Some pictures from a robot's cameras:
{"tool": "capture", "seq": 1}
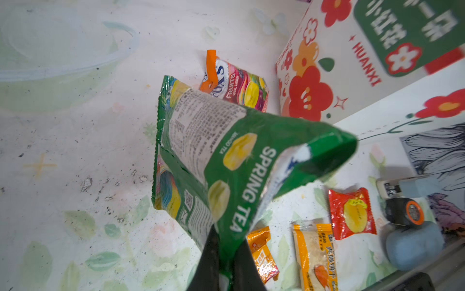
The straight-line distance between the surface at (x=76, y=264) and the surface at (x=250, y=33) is 0.50m.
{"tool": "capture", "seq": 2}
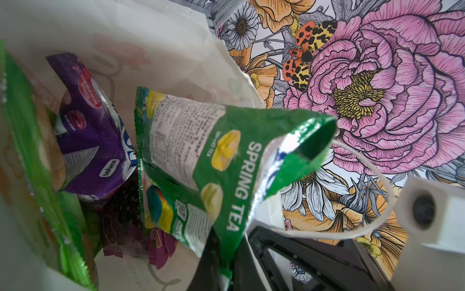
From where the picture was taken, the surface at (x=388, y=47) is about 0.32m away.
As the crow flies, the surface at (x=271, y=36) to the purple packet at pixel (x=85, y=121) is 0.49m.
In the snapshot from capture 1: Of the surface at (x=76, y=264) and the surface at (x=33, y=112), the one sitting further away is the surface at (x=33, y=112).
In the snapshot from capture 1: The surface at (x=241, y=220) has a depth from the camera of 0.07m.
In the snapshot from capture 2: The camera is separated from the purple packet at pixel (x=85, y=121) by 0.14m.
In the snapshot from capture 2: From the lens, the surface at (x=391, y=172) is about 0.37m away.
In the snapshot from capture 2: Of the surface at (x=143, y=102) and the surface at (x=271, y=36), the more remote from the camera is the surface at (x=271, y=36).
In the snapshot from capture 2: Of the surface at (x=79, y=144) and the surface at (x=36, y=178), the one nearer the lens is the surface at (x=36, y=178).
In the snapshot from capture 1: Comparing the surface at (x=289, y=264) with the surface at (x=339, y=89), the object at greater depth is the surface at (x=289, y=264).
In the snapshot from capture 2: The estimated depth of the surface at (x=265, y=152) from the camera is 0.06m.
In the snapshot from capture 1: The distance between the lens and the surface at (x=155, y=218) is 0.24m.
